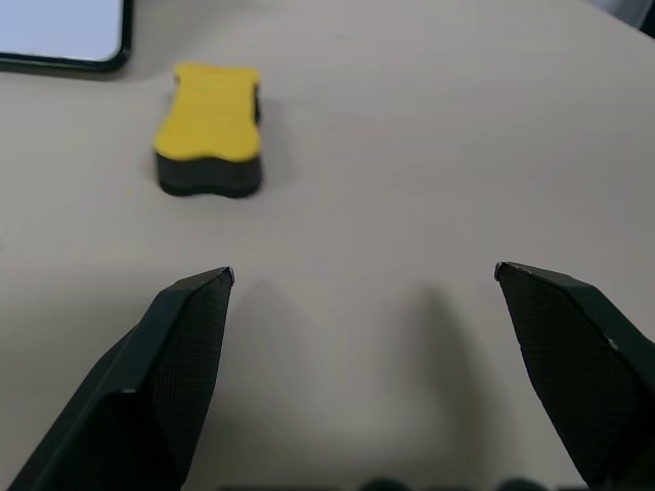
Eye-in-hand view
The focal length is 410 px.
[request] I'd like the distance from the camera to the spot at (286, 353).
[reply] 0.110 metres
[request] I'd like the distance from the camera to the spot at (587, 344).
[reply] 0.067 metres
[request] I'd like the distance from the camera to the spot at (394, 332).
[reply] 0.120 metres
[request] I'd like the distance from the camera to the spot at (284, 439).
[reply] 0.095 metres
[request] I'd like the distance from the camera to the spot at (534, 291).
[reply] 0.086 metres
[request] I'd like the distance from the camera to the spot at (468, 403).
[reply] 0.107 metres
